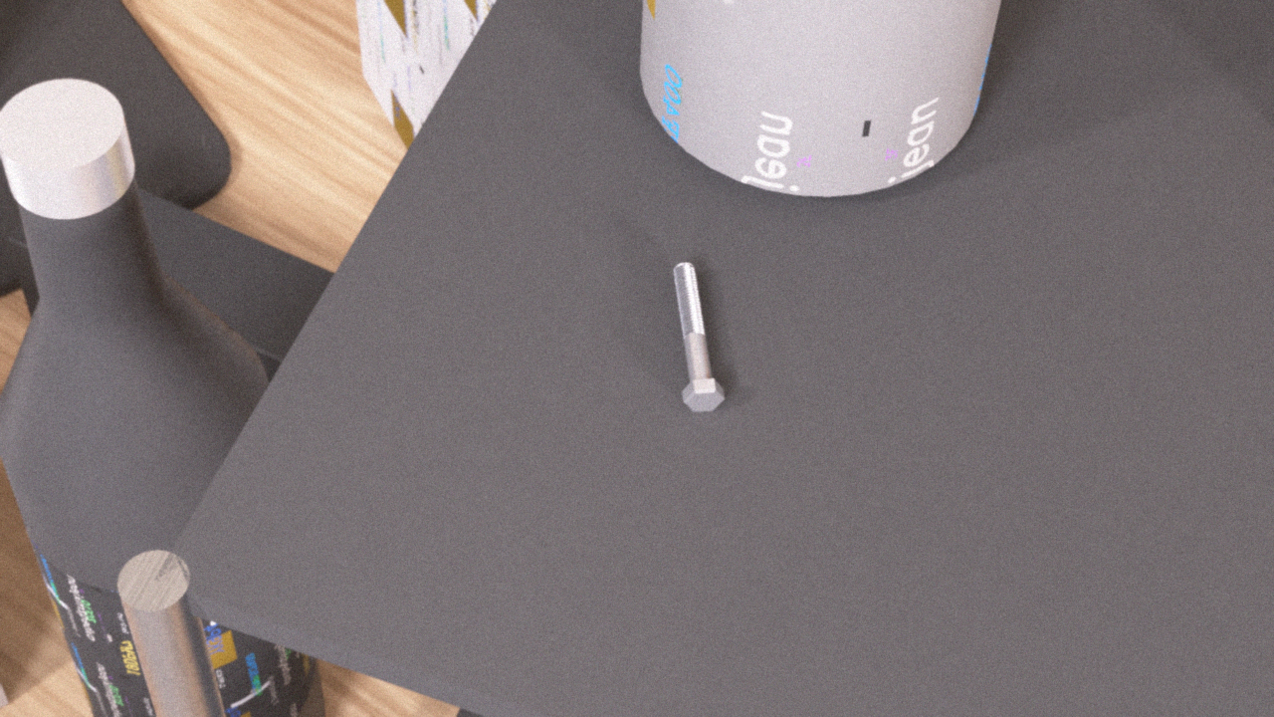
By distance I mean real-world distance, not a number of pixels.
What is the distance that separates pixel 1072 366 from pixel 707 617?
10.6 centimetres

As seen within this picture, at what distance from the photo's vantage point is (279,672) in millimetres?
680

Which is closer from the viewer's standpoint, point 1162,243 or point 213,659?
point 1162,243

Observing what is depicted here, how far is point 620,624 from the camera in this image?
0.44 meters

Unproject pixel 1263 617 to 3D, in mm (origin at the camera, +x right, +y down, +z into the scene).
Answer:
(129, 53, 443)

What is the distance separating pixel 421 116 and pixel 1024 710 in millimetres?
504

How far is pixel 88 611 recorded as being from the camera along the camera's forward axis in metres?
0.62

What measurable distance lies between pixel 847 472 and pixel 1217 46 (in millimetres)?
167

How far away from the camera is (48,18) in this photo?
3.102 ft

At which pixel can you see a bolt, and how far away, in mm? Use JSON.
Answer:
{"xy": [695, 344], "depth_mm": 473}

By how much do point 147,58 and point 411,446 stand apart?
520mm

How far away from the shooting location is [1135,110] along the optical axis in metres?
0.53

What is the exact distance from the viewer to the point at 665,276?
0.49m

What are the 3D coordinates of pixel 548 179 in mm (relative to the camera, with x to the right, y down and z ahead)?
(-21, -42, 510)

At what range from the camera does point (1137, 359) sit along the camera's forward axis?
1.583 ft

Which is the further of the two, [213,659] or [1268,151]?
[213,659]

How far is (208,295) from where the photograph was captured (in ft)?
2.57

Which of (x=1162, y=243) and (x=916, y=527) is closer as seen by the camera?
(x=916, y=527)
